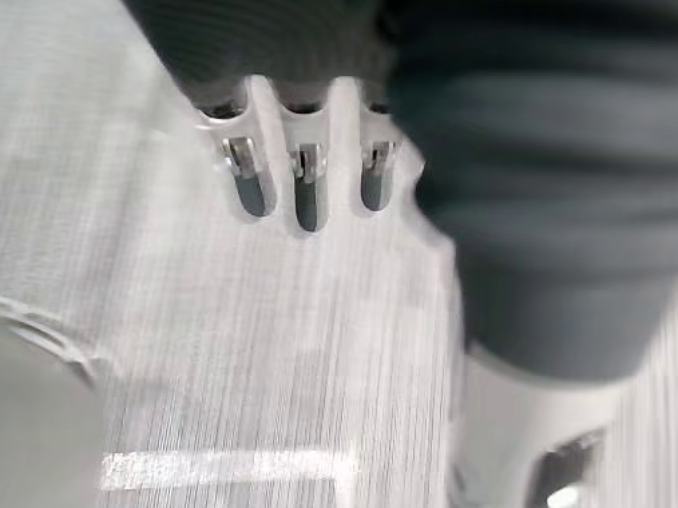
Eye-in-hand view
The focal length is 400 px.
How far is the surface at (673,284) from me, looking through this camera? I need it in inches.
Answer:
Looks like 2.4 inches.
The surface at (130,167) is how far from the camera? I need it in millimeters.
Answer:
466 millimeters, roughly.
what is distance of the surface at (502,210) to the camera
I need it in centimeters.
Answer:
I'd say 5.7 centimeters.
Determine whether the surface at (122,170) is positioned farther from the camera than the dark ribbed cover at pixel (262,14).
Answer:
yes
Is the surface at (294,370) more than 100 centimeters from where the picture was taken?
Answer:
no
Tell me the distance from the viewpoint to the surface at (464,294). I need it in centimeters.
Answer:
Roughly 10.2 centimeters from the viewpoint.
